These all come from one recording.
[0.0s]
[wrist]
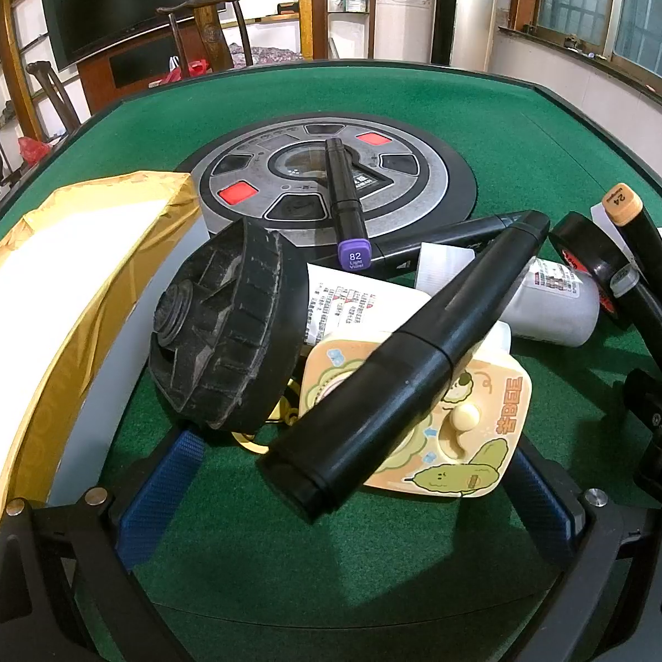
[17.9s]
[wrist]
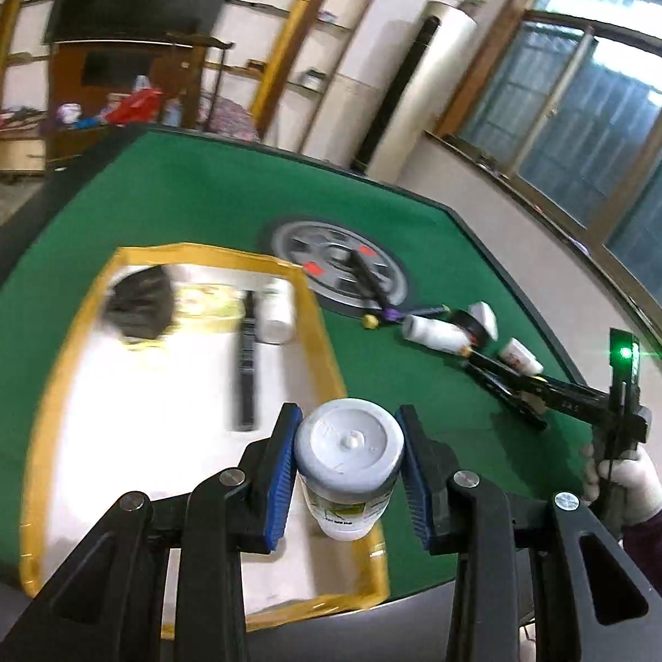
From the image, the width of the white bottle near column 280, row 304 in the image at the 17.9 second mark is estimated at 1.4 in.
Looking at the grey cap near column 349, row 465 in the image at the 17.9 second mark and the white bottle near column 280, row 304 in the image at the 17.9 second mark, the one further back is the white bottle.
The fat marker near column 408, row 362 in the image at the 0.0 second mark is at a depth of 2.8 in.
